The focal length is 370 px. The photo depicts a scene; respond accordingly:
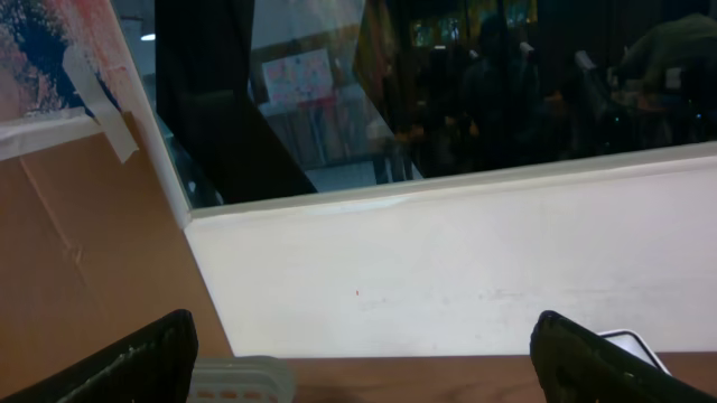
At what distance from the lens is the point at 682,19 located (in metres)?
0.573

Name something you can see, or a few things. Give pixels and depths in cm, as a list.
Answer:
- white wall (469,280): 68.7 cm

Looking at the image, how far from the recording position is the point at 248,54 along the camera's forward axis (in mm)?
709

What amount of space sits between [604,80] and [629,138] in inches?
4.51

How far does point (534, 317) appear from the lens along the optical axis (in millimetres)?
687

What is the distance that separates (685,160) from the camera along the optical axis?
1.805 feet

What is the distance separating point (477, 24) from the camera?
0.623 m

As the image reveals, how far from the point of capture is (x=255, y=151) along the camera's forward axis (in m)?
0.775

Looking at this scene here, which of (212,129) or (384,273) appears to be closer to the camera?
(384,273)

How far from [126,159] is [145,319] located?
29.4cm

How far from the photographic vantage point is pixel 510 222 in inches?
24.96

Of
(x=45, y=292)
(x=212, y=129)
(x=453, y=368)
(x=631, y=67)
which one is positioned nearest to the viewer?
(x=45, y=292)

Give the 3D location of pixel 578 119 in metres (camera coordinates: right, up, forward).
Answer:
(0.387, 0.148, 0.644)

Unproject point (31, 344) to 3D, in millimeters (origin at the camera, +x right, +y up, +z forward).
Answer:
(-437, -188, 478)

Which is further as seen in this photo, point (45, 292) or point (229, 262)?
point (229, 262)

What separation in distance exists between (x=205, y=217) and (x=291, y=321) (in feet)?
0.970

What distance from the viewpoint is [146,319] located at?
0.655 metres

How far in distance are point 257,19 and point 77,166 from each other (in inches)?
15.75
